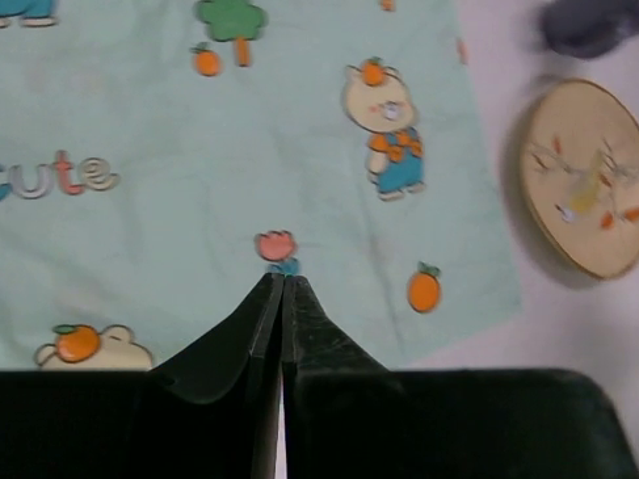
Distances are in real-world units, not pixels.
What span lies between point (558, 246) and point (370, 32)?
258 millimetres

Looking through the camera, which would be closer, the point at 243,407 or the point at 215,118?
the point at 243,407

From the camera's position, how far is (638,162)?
22.24 inches

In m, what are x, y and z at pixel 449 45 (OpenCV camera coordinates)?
(0.120, -0.179, 0.472)

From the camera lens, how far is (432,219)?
1.442 feet

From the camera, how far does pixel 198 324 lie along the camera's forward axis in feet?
1.104

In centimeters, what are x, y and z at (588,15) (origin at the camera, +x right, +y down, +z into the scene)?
(25.7, -21.4, 48.9)

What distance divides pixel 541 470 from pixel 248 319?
8.0 cm

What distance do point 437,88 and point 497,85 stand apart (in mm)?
78

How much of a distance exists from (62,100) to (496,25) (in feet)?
1.335

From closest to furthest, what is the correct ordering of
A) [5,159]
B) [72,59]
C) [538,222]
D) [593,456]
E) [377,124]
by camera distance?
[593,456] → [5,159] → [72,59] → [377,124] → [538,222]

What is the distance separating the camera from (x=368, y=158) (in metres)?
0.413

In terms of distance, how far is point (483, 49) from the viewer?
493 millimetres

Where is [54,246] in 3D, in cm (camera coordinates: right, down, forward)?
(-15.9, 0.4, 30.1)

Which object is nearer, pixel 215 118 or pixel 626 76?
pixel 215 118

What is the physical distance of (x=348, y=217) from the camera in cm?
39.9

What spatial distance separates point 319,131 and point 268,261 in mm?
110

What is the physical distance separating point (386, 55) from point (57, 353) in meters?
0.338

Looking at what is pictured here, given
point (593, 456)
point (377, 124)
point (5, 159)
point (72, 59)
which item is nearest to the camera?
point (593, 456)

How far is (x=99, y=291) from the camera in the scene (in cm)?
30.7

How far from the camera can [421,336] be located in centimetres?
42.3

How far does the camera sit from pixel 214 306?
34.1 centimetres

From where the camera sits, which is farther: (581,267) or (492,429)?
(581,267)
